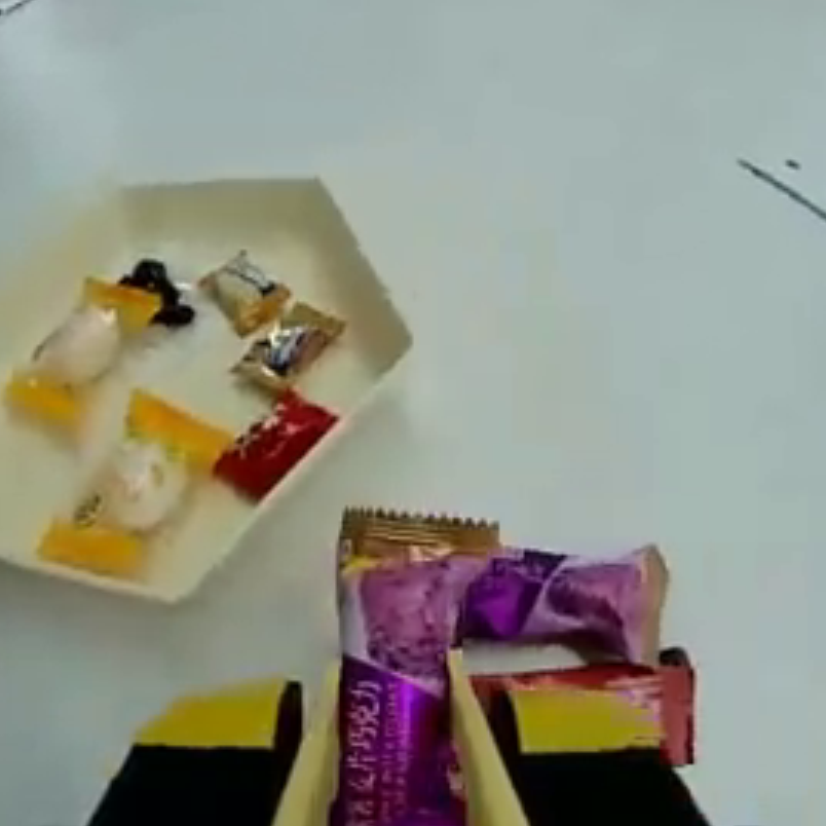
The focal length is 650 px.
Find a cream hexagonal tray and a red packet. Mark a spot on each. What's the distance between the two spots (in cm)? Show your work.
Cream hexagonal tray: pixel (4, 473), depth ≈ 23.2 cm
Red packet: pixel (294, 426), depth ≈ 22.2 cm
Gap across the image ≈ 12.9 cm
Depth gap = 23.2 - 22.2 = 1.0 cm
Total distance = sqrt(gap across the image^2 + depth gap^2) = sqrt(12.9^2 + 1.0^2) = 12.9 cm
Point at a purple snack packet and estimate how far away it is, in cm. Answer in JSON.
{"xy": [396, 802], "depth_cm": 11.2}
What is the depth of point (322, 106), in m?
0.395
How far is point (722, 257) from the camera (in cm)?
28.9
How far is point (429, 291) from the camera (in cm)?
28.4
